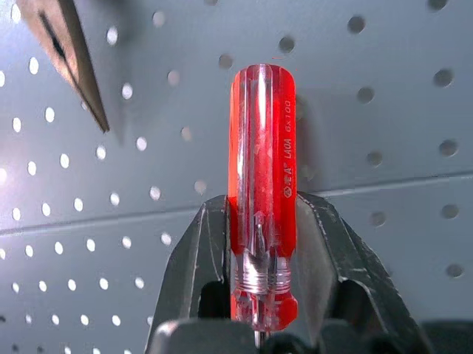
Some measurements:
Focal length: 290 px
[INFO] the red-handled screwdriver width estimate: 0.9 inches
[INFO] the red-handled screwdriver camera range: 3.7 inches
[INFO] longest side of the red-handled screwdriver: 3.6 inches
